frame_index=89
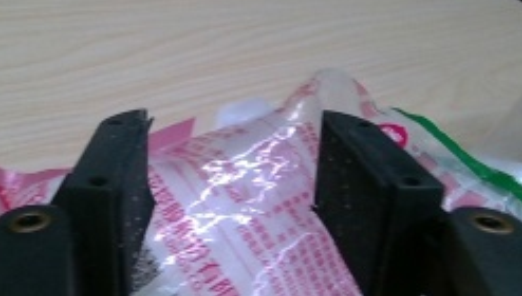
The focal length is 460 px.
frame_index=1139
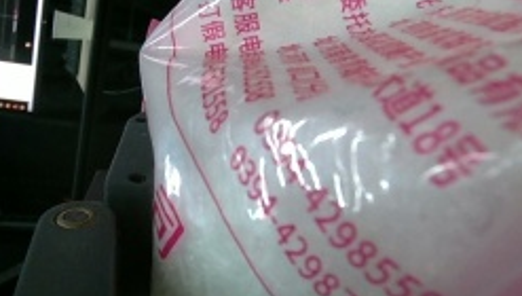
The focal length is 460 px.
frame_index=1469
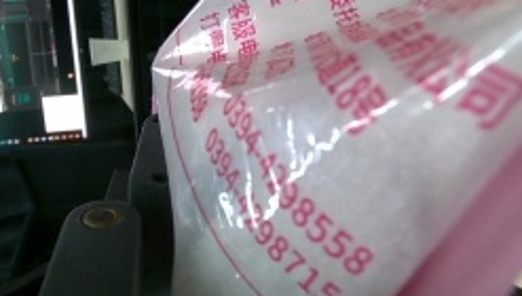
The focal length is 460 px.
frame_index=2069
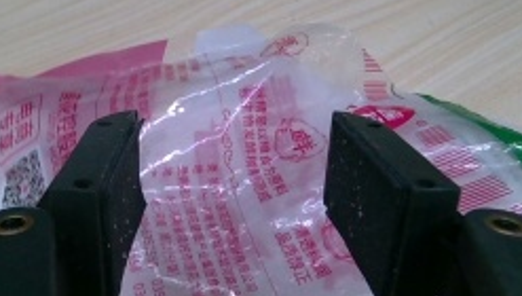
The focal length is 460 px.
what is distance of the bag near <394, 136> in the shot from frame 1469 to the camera ~0.061 m
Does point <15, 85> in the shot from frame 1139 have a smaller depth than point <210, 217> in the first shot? no
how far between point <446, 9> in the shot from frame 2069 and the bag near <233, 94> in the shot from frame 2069 ~0.157 m
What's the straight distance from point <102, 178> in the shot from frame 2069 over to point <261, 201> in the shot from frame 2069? ~0.082 m
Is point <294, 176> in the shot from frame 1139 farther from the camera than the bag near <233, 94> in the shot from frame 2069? no
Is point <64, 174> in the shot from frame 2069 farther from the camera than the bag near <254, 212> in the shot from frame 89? no
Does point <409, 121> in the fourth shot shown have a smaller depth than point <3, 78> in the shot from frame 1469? yes
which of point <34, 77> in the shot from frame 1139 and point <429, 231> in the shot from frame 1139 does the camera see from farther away point <34, 77> in the shot from frame 1139
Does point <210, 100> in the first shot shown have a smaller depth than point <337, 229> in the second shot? no
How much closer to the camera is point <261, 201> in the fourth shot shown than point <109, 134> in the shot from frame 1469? 1.992 m
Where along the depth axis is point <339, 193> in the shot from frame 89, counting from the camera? ~0.102 m
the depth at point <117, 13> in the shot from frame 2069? ~0.249 m
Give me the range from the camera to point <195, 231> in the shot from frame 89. ~0.161 m
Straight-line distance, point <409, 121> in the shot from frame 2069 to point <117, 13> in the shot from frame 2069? ~0.167 m
